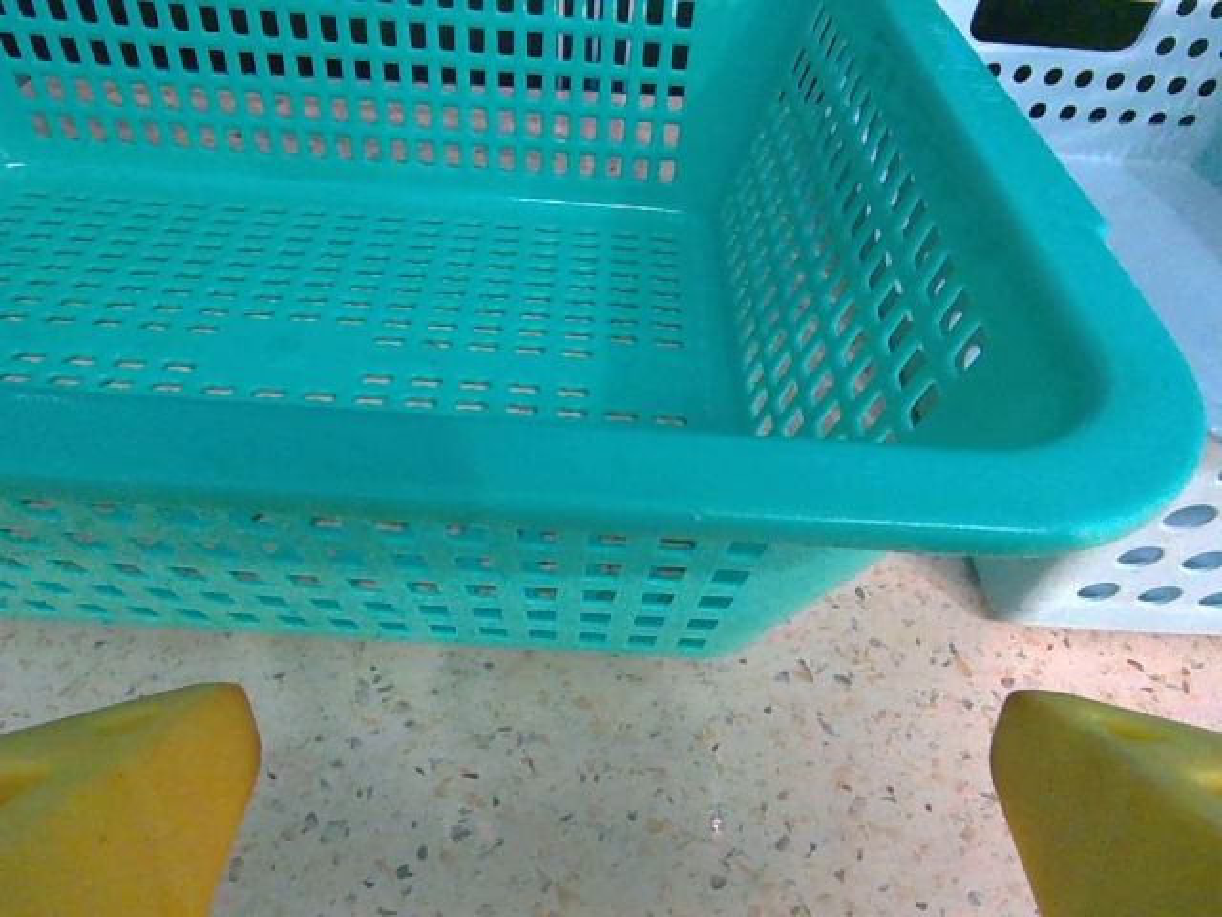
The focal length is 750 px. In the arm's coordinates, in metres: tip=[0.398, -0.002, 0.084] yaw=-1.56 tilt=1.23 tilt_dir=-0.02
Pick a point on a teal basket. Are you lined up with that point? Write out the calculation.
Teal basket: at (516, 323)
Where the gripper would land if lowered vertically: (589, 881)
Gap right in the image ≈ -0.031 m
Gap up in the image ≈ 0.162 m
Image right, in the arm's axes = (cos(yaw), sin(yaw)) = (cos(-1.56), sin(-1.56)) = (0.011, -1.000)
Image up, in the arm's axes = (-sin(yaw), cos(yaw)) = (1.000, 0.011)
Move = gap right × image right + gap up × image up = -0.031 × (0.011, -1.000) + 0.162 × (1.000, 0.011) = (0.162, 0.033) m
New position = tip + move = (0.398, -0.002) + (0.162, 0.033) = (0.560, 0.031) m
Distance to move = √(0.162² + 0.033²) = 0.165 m
Lined up (within 0.02 m)? 0.165 ≥ 0.02, so no
